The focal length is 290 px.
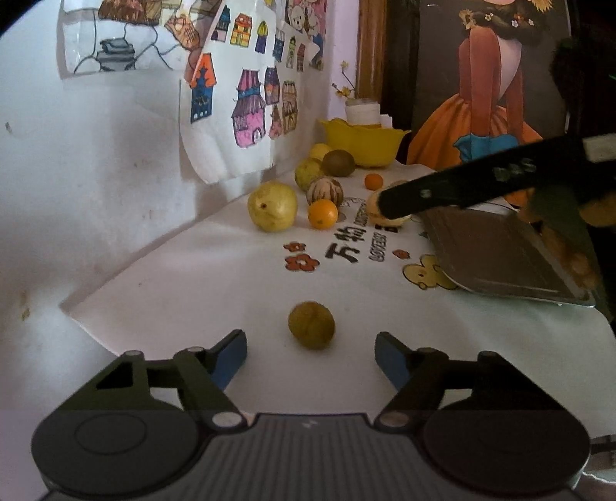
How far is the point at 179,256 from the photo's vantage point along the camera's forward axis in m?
0.239

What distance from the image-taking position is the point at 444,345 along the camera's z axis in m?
0.174

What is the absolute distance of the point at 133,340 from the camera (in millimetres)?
153

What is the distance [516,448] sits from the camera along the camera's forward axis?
0.039 metres

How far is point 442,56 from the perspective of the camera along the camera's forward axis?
0.675 m

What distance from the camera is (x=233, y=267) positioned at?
0.236m

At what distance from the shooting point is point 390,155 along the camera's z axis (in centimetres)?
60.0

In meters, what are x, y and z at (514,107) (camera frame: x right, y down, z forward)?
(0.699, -0.545, 0.668)

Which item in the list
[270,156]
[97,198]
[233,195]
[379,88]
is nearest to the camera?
[97,198]

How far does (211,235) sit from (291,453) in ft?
0.856

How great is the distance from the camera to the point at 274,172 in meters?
0.471

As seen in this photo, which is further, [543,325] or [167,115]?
[167,115]

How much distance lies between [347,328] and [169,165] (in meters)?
0.224

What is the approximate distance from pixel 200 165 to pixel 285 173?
26.8 centimetres

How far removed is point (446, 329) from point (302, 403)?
0.389 feet

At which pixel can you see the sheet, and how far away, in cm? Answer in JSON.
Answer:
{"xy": [193, 278], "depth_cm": 21.6}

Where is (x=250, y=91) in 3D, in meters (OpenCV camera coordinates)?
(-0.080, -0.236, 0.324)

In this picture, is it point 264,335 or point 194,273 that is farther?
point 194,273
